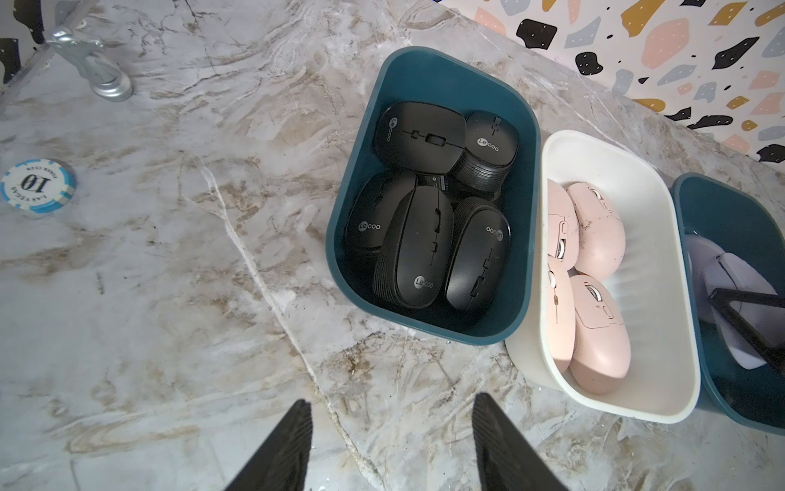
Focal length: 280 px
[request] To carry something from the black mouse near (412, 260) over to the pink mouse near (601, 356), which direction in the camera image does the arm travel, left or right?
[reply] Right
[request] Looking from the camera, where would a wedge on the black mouse near (412, 260) stop it from drifting sideways into the pink mouse near (601, 356), right or left?
[reply] Right
